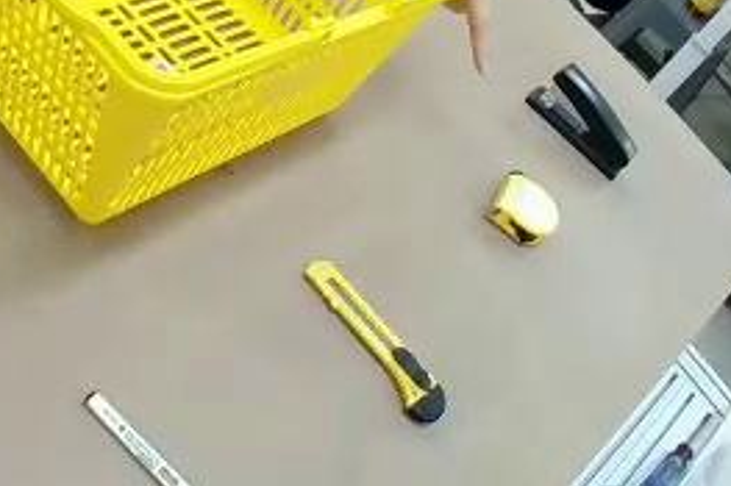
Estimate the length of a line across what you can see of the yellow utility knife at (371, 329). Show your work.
True size ~ 14.1 cm
Edges: (322, 262), (435, 417)
Size in pixels = sqrt((435 - 322)**2 + (417 - 262)**2) = 192 px
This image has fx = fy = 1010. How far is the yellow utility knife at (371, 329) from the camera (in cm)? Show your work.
Depth = focal length * true size / size in pixels = 1010 * 14.1 / 192 = 74.2 cm
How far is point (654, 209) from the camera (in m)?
0.963
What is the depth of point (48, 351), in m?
0.628
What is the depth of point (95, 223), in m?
0.666
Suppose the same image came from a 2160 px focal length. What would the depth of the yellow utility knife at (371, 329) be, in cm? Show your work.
Depth = focal length * true size / size in pixels = 2160 * 14.1 / 192 = 158.6 cm
